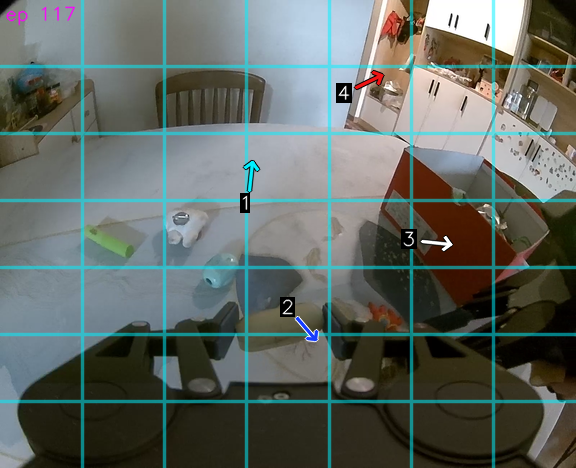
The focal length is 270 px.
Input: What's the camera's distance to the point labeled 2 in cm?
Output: 23.8
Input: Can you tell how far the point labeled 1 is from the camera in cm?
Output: 44.2
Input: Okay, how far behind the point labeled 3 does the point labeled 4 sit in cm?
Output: 223.9
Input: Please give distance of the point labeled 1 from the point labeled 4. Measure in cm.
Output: 302.9
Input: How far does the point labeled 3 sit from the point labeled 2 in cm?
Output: 20.4
